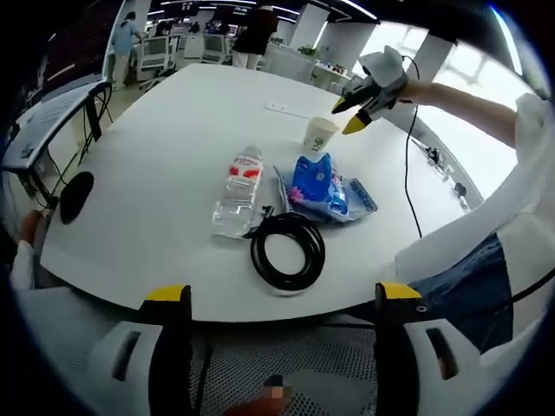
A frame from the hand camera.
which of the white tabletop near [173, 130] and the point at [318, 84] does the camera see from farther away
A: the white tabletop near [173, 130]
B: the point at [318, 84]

B

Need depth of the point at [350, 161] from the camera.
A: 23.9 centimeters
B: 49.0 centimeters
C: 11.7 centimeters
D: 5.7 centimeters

B

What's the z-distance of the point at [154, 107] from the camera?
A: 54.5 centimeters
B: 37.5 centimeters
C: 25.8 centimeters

B

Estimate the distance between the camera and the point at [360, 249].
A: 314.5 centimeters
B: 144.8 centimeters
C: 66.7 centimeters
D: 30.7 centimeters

D

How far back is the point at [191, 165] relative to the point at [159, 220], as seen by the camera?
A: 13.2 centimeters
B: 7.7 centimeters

B

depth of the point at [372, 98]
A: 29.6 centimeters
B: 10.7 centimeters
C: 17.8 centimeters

A

